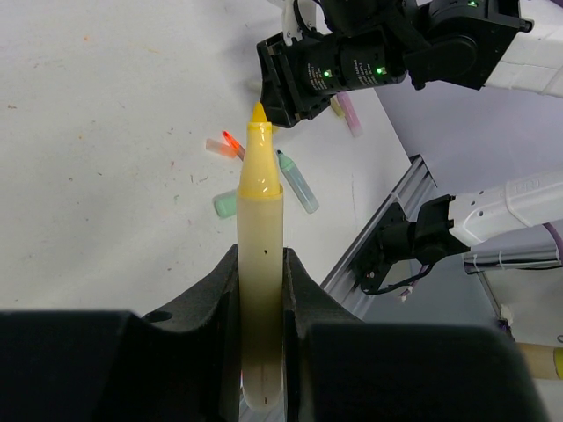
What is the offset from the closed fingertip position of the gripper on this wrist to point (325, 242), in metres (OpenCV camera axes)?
(0.074, 0.026, 0.376)

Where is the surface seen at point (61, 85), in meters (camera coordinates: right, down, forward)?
(-0.209, -0.122, 0.325)

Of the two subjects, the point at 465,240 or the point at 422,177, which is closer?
the point at 465,240

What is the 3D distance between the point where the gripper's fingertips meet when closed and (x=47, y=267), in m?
0.240

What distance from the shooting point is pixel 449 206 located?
1.645 feet

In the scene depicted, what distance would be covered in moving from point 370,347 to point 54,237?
1.100 feet

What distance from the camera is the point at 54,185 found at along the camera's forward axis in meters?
0.306

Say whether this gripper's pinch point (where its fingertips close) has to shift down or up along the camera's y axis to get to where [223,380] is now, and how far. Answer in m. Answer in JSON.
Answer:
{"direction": "down", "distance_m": 0.021}

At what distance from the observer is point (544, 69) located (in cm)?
28.2

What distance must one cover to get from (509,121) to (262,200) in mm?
733

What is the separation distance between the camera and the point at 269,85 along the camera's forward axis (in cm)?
40.6

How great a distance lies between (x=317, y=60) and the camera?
0.359 m

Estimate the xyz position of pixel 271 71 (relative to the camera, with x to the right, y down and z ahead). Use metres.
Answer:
(-0.010, -0.158, 0.382)

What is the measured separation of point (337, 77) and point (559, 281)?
88.4 centimetres

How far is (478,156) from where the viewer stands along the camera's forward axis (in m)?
0.723

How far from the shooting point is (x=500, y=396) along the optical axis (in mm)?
31

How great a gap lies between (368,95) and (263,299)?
67.6 cm

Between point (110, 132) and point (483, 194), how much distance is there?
1.541 feet

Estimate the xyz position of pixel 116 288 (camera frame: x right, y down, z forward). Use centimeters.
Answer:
(-15.4, 7.1, 32.2)

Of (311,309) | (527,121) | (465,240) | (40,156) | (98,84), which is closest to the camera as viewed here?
(311,309)

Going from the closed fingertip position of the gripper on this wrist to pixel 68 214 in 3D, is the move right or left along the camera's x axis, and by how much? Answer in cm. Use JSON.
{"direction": "left", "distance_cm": 18.6}

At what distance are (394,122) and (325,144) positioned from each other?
0.974 ft

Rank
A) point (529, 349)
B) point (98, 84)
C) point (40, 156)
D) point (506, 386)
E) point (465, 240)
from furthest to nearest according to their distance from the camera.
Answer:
1. point (529, 349)
2. point (465, 240)
3. point (98, 84)
4. point (40, 156)
5. point (506, 386)

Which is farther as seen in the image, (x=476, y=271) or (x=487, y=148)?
(x=476, y=271)

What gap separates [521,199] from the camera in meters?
0.417

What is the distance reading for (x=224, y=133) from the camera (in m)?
0.438

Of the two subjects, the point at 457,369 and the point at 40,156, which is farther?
the point at 40,156
